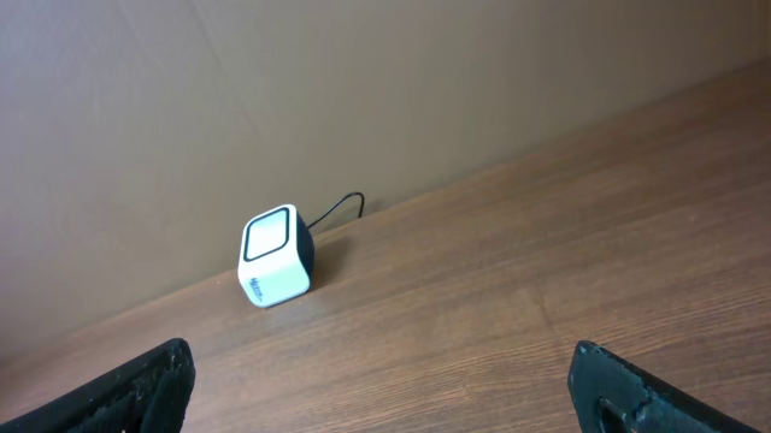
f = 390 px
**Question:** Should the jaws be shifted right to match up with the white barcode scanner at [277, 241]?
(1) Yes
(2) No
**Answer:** (2)

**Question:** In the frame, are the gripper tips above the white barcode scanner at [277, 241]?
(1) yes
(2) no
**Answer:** (2)

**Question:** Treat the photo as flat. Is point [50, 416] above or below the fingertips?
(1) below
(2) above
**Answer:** (1)

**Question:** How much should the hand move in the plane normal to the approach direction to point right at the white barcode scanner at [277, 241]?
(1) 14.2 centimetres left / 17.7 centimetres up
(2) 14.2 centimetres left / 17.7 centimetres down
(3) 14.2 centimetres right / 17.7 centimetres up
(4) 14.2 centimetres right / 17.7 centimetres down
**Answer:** (2)

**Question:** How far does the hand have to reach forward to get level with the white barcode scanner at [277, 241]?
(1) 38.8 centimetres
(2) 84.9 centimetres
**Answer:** (1)

